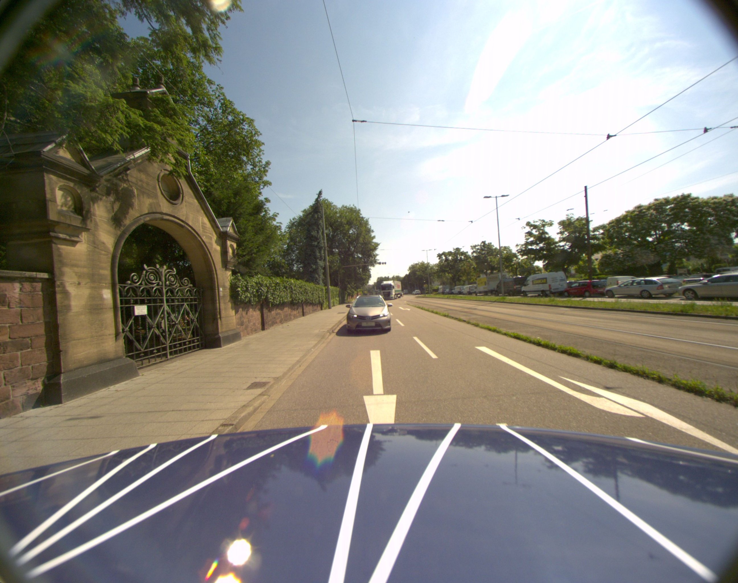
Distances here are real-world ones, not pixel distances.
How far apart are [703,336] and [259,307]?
570 inches

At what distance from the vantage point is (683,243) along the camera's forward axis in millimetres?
36238

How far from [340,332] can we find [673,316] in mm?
12700

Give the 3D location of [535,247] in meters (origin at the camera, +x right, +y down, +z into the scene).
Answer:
(21.06, -5.94, 33.07)

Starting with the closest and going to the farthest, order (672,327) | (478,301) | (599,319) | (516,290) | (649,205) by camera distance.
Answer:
(672,327)
(599,319)
(478,301)
(516,290)
(649,205)

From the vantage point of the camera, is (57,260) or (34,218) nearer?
(34,218)

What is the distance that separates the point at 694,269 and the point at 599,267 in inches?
522

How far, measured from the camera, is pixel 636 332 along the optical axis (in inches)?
313

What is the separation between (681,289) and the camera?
53.2ft

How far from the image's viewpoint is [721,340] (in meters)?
6.45

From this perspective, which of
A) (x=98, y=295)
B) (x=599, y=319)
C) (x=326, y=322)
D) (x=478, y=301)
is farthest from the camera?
(x=478, y=301)

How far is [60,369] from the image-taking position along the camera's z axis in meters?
3.94

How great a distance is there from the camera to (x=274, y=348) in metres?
8.11

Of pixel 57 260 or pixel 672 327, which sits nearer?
pixel 57 260

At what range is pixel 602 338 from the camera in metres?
7.59

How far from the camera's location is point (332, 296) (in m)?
30.5

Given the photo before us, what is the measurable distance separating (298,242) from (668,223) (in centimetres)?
5441

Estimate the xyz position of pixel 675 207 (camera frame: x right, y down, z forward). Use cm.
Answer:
(4554, -1296, 3864)

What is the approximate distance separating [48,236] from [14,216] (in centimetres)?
52

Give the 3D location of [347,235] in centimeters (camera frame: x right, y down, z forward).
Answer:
(-365, -932, 4116)

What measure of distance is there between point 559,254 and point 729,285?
15121 millimetres

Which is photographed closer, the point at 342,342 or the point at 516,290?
the point at 342,342

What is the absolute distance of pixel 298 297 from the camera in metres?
16.0
